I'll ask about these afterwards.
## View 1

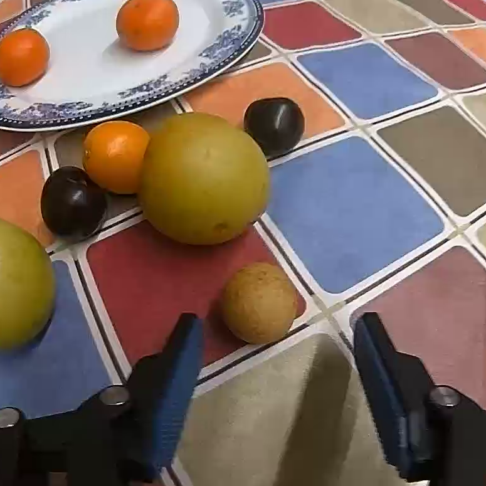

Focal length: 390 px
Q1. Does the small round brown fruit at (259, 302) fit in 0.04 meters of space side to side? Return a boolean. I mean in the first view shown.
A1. True

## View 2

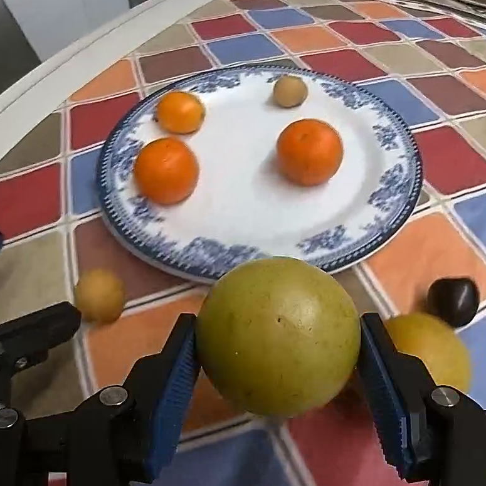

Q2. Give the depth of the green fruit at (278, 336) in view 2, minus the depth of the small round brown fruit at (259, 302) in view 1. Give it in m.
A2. -0.028 meters.

